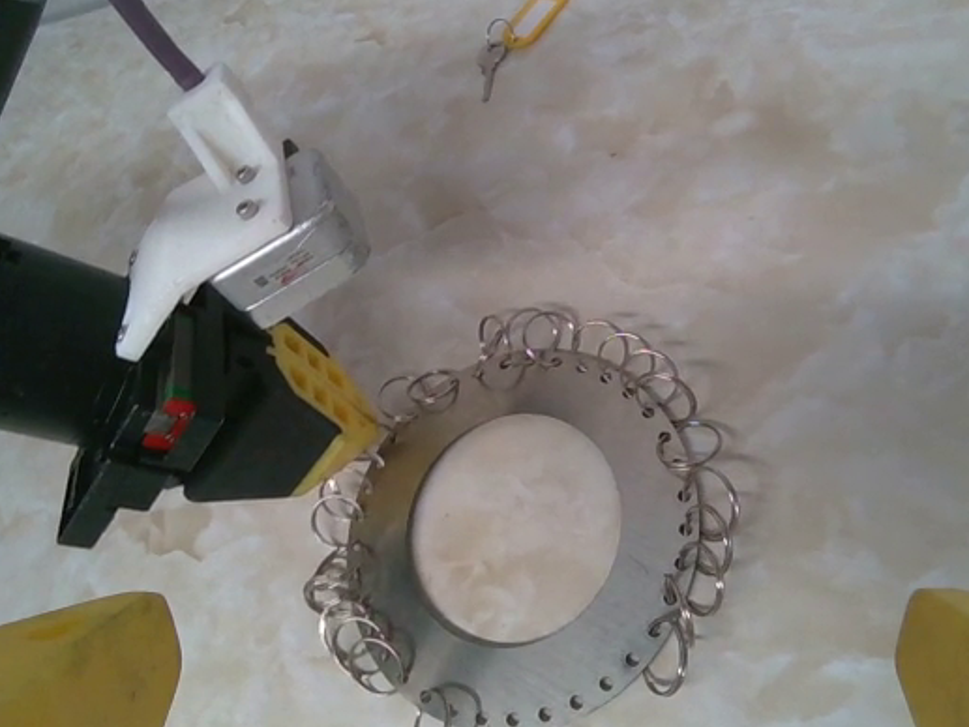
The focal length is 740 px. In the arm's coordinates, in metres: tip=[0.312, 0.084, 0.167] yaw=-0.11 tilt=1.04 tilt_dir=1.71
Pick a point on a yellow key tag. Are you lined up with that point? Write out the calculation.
Yellow key tag: pixel (544, 4)
Spot straight below the gripper: (748, 715)
Offset right in the image ≈ -0.053 m
Offset up in the image ≈ 0.353 m
Image right, in the arm's axes = (cos(yaw), sin(yaw)) = (cos(-0.11), sin(-0.11)) = (0.994, -0.110)
Image up, in the arm's axes = (-sin(yaw), cos(yaw)) = (0.110, 0.994)
Move = offset right × image right + offset up × image up = -0.053 × (0.994, -0.110) + 0.353 × (0.110, 0.994) = (-0.014, 0.357) m
New position = tip + move = (0.312, 0.084) + (-0.014, 0.357) = (0.298, 0.441) m
Length of the move = √((-0.014)² + 0.357²) = 0.357 m
Lined up (within 0.02 m)? 0.357 ≥ 0.02, so no
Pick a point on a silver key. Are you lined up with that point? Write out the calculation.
Silver key: pixel (493, 51)
Spot straight below the gripper: (748, 715)
Offset right in the image ≈ -0.085 m
Offset up in the image ≈ 0.333 m
Image right, in the arm's axes = (cos(yaw), sin(yaw)) = (cos(-0.11), sin(-0.11)) = (0.994, -0.110)
Image up, in the arm's axes = (-sin(yaw), cos(yaw)) = (0.110, 0.994)
Move = offset right × image right + offset up × image up = -0.085 × (0.994, -0.110) + 0.333 × (0.110, 0.994) = (-0.048, 0.340) m
New position = tip + move = (0.312, 0.084) + (-0.048, 0.340) = (0.264, 0.424) m
Length of the move = √((-0.048)² + 0.340²) = 0.343 m
Lined up (within 0.02 m)? 0.343 ≥ 0.02, so no
